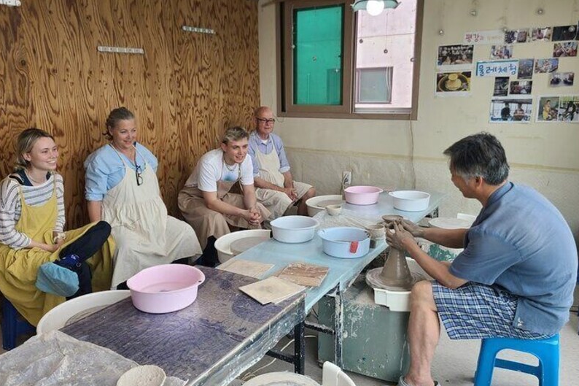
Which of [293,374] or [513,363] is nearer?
[293,374]

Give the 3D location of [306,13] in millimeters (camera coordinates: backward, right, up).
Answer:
(-4141, 161, 1687)

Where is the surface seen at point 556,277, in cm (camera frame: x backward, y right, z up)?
(-169, 102, -32)

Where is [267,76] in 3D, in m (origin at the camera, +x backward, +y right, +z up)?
(-4.42, -0.22, 1.16)

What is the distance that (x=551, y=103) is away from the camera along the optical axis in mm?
3234

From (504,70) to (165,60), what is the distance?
2603 mm

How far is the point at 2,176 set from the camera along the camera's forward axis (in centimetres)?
254

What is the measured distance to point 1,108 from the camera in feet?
8.23

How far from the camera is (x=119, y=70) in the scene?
10.2 ft

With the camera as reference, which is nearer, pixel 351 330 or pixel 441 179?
pixel 351 330

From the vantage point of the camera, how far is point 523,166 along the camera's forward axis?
342 cm

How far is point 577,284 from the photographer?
3.18m

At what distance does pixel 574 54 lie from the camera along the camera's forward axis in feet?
10.2

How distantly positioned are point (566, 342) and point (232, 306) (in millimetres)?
2065

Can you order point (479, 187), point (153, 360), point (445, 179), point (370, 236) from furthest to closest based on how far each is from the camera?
point (445, 179)
point (370, 236)
point (479, 187)
point (153, 360)

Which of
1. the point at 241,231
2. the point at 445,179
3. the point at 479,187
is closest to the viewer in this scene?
the point at 479,187

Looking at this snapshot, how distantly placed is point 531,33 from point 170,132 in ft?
9.30

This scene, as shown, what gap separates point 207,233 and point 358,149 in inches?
66.5

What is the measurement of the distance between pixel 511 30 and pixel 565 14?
1.12 feet

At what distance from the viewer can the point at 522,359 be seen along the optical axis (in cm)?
232

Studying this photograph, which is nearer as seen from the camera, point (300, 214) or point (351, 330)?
point (351, 330)

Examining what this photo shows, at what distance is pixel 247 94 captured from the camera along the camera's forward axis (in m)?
4.34

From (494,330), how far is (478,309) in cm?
12
